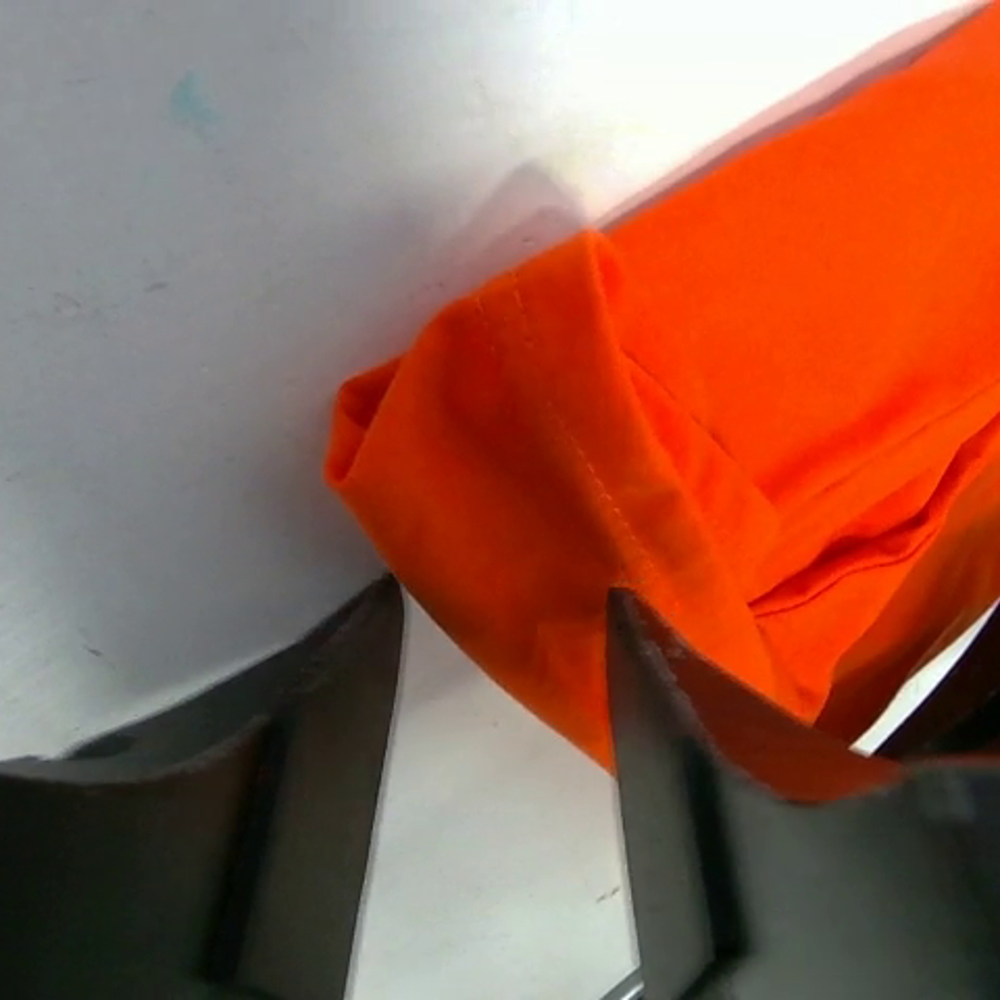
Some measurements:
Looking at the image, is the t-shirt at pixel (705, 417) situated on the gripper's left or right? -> Right, I think.
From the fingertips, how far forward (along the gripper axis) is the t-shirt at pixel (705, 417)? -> 0.041 meters from the fingertips.
